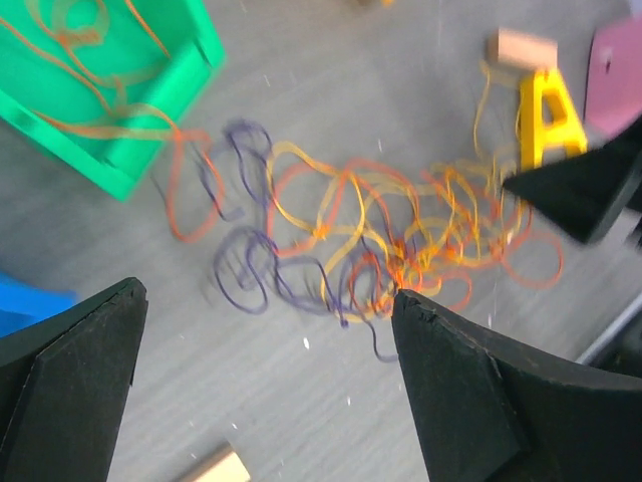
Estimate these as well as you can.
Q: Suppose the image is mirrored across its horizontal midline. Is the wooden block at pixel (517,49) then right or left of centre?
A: right
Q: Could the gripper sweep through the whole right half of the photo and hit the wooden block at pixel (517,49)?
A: yes
